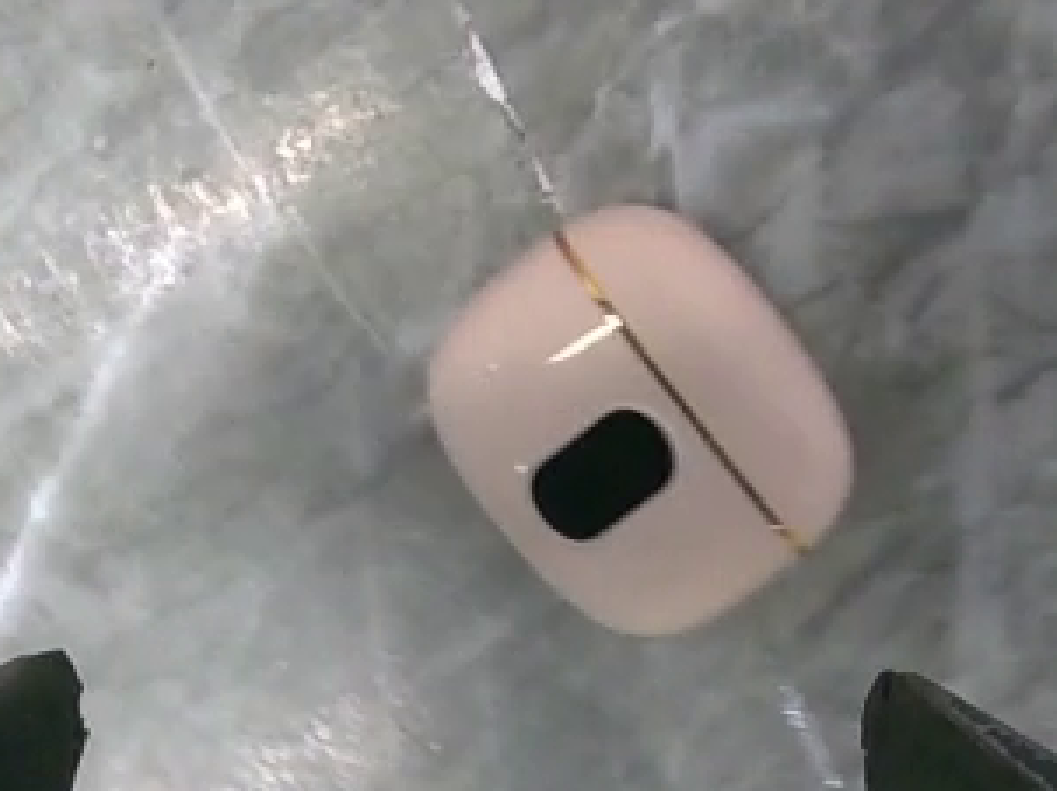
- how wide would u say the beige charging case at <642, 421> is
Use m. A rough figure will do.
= 0.04
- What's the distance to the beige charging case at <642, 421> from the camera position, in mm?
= 170
